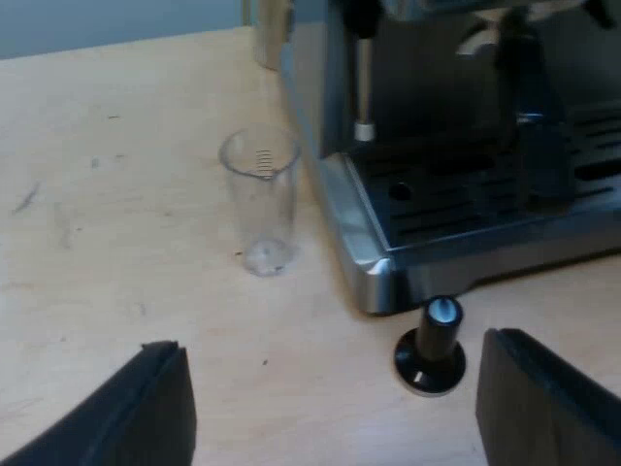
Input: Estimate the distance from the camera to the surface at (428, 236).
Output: 0.421 m.
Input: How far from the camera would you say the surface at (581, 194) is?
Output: 0.449 m.
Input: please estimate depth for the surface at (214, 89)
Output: 0.630 m.
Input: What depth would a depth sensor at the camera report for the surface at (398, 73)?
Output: 0.430 m.
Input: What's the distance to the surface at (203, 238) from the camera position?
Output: 0.493 m.
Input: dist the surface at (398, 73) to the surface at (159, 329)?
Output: 0.256 m.
